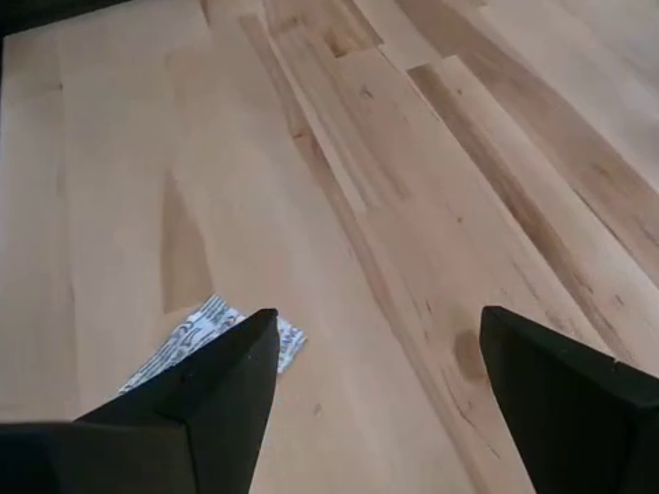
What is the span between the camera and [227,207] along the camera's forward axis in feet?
0.965

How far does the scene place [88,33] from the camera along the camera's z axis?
42.5 centimetres

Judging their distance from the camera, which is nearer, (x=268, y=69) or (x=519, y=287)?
(x=519, y=287)

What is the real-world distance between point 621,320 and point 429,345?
0.101 meters

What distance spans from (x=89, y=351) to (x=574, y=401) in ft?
0.832

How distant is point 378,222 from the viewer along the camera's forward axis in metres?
0.275

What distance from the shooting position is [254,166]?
311 mm

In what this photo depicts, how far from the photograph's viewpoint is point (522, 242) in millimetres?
256

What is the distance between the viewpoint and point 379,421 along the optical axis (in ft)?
0.704

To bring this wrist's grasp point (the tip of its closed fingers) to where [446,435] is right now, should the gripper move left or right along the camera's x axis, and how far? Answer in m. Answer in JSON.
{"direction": "right", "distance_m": 0.041}

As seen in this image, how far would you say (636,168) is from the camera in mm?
274

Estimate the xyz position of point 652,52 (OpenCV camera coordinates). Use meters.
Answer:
(0.247, -0.148, 0.327)

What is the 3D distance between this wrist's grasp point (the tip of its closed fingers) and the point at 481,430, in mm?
133

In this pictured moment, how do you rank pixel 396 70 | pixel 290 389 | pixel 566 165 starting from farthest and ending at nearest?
pixel 396 70 > pixel 566 165 > pixel 290 389

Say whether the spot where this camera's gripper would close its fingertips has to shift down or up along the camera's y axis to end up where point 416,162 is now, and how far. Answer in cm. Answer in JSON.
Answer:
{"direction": "up", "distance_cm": 7.5}

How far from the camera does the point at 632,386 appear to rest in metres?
0.064

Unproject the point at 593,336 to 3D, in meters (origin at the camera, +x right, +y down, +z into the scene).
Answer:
(0.136, 0.046, 0.223)

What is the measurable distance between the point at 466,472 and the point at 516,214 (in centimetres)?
14.9

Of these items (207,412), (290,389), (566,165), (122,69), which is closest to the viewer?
(207,412)

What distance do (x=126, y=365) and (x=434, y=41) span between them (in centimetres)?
32.7

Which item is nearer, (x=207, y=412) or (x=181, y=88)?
(x=207, y=412)

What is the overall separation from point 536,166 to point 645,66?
0.447 ft

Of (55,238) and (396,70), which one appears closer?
(55,238)

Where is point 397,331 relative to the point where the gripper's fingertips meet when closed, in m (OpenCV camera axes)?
(0.022, 0.027, 0.128)

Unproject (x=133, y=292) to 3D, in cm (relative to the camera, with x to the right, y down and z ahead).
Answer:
(-11.6, 2.7, 26.8)

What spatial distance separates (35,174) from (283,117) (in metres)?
0.187

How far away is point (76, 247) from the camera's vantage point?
0.291 m
